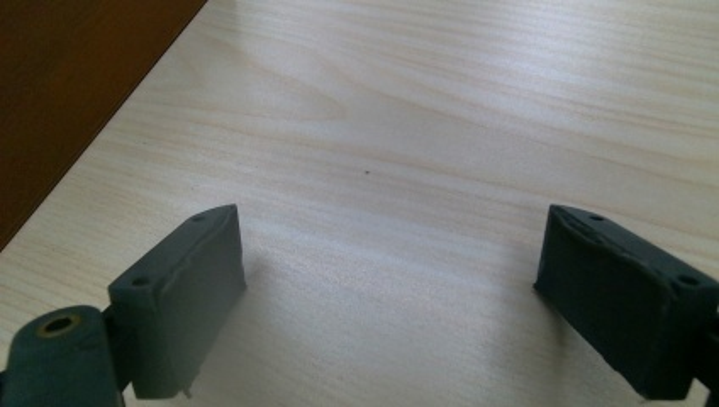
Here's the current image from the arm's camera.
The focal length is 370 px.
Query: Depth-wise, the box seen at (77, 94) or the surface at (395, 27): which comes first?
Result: box seen at (77, 94)
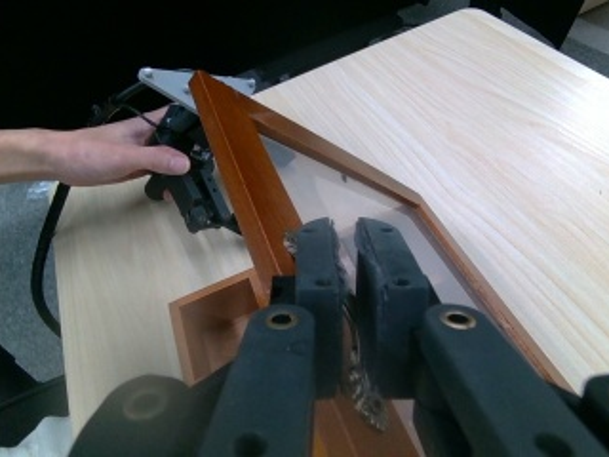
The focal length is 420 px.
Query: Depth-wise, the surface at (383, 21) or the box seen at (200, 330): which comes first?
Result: box seen at (200, 330)
